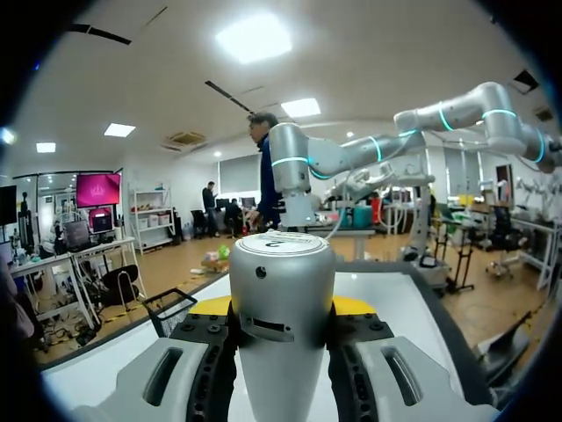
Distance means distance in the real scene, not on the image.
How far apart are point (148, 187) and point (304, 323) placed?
527.5cm

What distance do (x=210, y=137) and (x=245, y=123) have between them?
1.105 metres

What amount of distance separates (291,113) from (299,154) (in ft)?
10.408

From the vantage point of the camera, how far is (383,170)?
1.289 meters

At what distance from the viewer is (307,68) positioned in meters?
1.745

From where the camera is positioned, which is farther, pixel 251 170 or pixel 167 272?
pixel 251 170

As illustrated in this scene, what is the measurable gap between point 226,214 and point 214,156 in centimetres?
181.2

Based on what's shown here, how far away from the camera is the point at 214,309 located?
83 millimetres

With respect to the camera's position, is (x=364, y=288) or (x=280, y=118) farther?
(x=280, y=118)

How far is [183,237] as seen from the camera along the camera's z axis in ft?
15.522

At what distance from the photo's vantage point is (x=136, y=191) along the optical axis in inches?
135.28

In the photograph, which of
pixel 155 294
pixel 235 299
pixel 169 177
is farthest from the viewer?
pixel 169 177

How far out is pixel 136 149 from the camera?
3.405 meters

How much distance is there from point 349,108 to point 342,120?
0.499 meters

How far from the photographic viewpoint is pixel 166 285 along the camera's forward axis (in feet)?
6.606

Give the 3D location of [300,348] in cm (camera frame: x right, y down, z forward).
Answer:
(0.7, 6.1, 7.1)

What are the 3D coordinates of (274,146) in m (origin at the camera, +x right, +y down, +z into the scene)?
(-0.030, -0.194, 0.480)

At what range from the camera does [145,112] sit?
2.045 meters

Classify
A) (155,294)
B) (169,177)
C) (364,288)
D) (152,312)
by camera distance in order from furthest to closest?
(169,177) > (155,294) > (364,288) > (152,312)

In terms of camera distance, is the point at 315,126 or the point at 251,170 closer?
the point at 315,126

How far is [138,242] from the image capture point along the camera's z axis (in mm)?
3399

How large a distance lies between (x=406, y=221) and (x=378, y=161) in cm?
440.8

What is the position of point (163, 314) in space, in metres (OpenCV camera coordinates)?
(-0.200, 0.158, 0.227)
